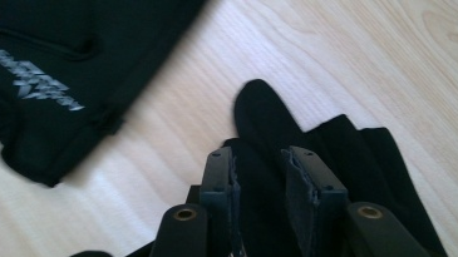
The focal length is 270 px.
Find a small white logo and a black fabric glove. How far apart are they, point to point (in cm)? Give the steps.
Small white logo: pixel (40, 87), depth ≈ 13.8 cm
Black fabric glove: pixel (69, 54), depth ≈ 14.1 cm
Offset in the image plane ≈ 2.2 cm
Depth offset = 14.1 - 13.8 = 0.3 cm
Distance = sqrt(offset in the image plane^2 + depth offset^2) = sqrt(2.2^2 + 0.3^2) = 2.2 cm
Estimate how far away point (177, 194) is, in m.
0.148
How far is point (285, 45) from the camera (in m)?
0.156
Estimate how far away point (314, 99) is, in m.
0.154
